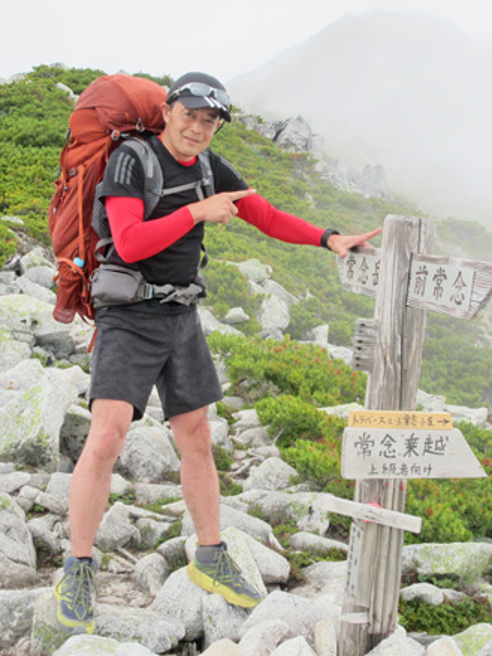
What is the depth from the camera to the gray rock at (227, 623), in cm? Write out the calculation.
Edge pixels: (205, 593), (205, 647)
Actual size parallel to the image plane ~ 31.9 cm
Size in pixels = 647 - 593 = 54 px
Focal length ~ 550 px
Depth = focal length * actual size / size in pixels = 550 * 31.9 / 54 = 324.9 cm
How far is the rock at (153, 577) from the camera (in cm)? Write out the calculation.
Edge pixels: (162, 555), (140, 588)
Actual size parallel to the image plane ~ 26.9 cm
Size in pixels = sqrt((162 - 140)**2 + (588 - 555)**2) = 40 px
Depth = focal length * actual size / size in pixels = 550 * 26.9 / 40 = 369.9 cm
